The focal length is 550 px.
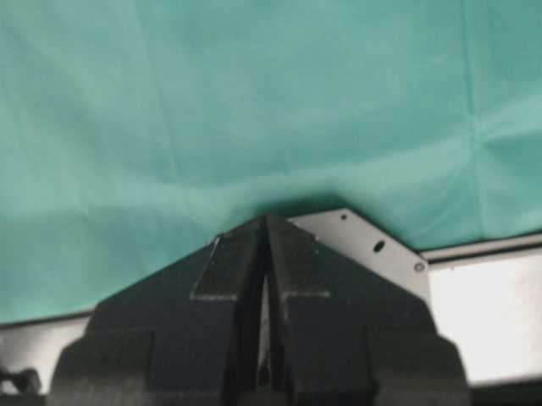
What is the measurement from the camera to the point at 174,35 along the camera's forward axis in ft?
1.38

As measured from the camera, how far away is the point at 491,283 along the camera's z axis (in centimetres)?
47.9

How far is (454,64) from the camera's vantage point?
42.0 cm

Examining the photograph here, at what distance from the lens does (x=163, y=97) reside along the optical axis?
436 millimetres

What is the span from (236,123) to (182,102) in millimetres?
46

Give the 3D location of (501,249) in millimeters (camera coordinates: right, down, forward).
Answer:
(197, 33, 464)

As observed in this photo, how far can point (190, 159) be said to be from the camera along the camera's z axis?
0.45 meters

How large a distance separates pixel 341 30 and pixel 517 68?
0.449 feet

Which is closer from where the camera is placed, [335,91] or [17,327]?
[335,91]

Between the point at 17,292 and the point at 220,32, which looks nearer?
the point at 220,32

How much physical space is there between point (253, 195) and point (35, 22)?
215mm

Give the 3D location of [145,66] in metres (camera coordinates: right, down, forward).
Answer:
(-0.095, -0.112, 0.428)

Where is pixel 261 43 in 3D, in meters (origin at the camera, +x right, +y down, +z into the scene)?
(-0.005, -0.127, 0.419)

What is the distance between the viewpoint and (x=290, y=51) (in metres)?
0.42

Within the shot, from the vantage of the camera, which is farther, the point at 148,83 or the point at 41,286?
the point at 41,286

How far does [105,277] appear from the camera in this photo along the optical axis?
0.49 meters

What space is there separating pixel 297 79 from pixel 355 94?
1.83 inches

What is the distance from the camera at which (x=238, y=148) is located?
0.45 meters

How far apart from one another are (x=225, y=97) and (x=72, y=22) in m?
0.13

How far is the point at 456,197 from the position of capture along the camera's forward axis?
456 mm

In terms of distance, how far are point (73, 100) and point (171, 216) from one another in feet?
0.40
